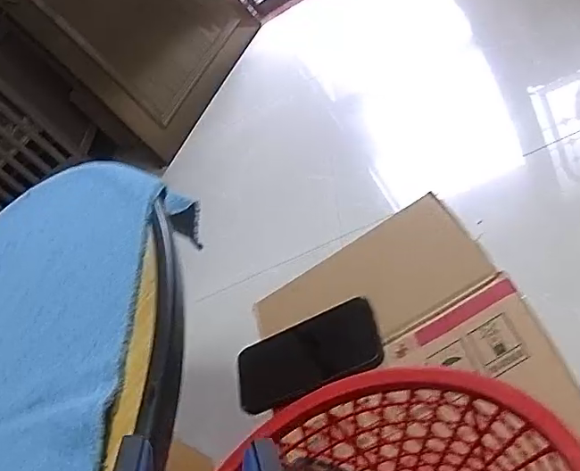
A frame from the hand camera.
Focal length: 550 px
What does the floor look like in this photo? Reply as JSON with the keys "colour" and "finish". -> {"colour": "white", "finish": "glossy"}
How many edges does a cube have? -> Twelve
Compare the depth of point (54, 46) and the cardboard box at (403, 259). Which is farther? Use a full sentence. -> In this photo, of point (54, 46) and the cardboard box at (403, 259), the more distant one is point (54, 46).
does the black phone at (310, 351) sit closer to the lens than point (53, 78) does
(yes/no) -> yes
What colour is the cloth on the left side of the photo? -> Light blue
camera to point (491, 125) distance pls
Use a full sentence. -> Point (491, 125) is at a depth of 1.24 meters.
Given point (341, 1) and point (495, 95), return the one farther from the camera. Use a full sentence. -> Of point (341, 1) and point (495, 95), the camera is farther from point (341, 1).
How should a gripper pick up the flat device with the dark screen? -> Gently by its edges, without pressing the screen
